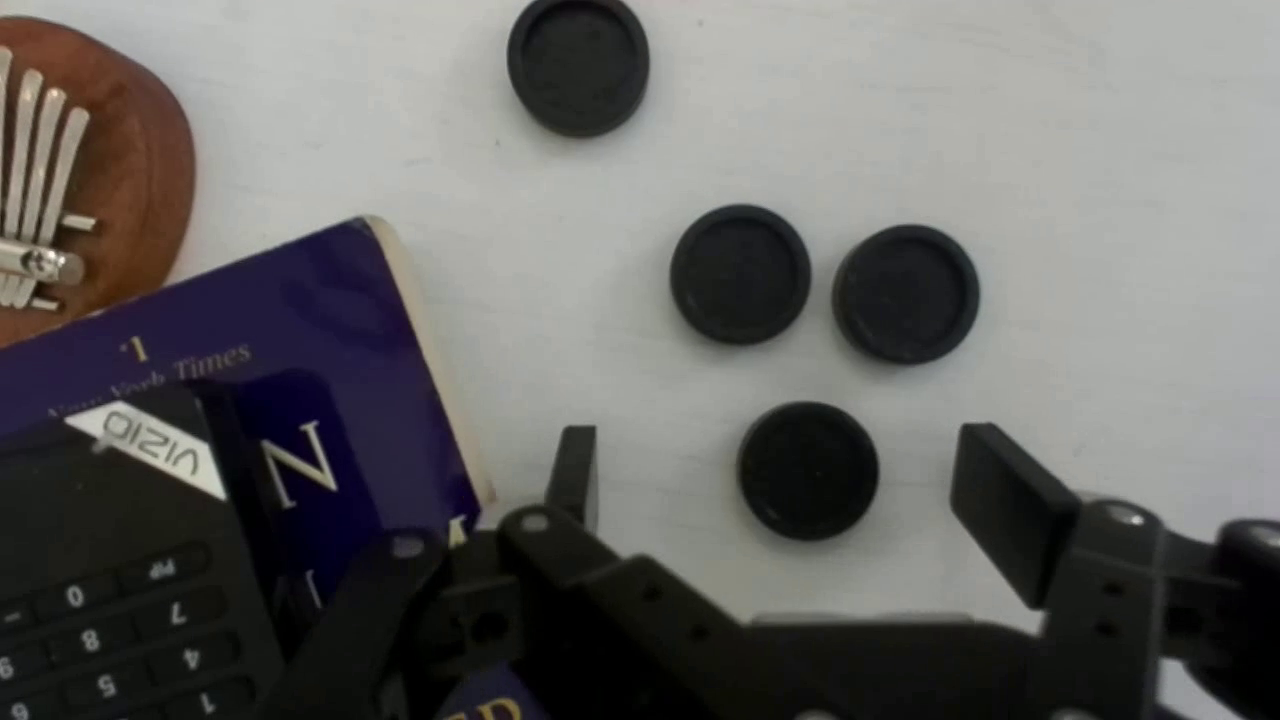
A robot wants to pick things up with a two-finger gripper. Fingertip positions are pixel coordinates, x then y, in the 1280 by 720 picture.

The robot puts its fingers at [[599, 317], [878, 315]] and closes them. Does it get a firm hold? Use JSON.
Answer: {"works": false, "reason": "blocked"}

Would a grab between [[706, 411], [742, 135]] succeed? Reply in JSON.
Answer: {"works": true}

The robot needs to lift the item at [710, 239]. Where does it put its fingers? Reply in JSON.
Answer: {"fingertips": [[672, 381], [809, 175]]}

